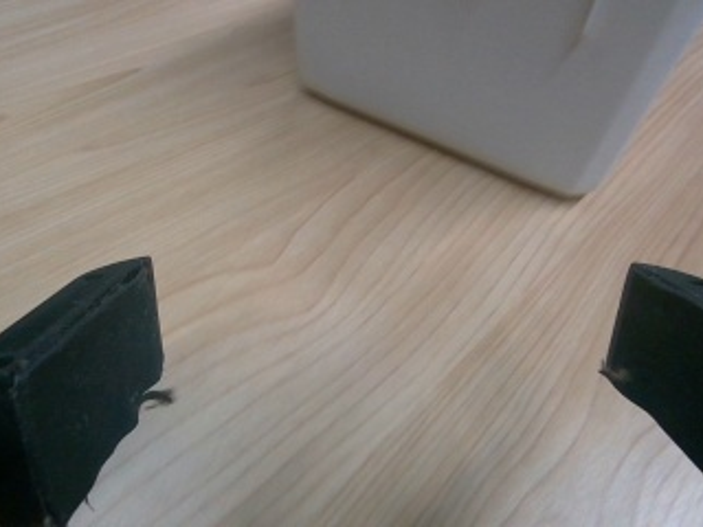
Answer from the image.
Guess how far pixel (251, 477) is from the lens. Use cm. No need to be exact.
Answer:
12 cm.
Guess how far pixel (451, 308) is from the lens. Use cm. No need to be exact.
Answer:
17 cm.
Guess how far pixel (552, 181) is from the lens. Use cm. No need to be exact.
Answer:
20 cm.
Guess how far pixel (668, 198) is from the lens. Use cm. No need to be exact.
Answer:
21 cm.
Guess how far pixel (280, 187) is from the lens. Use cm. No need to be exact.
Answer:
20 cm.
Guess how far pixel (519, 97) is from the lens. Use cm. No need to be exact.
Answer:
18 cm.
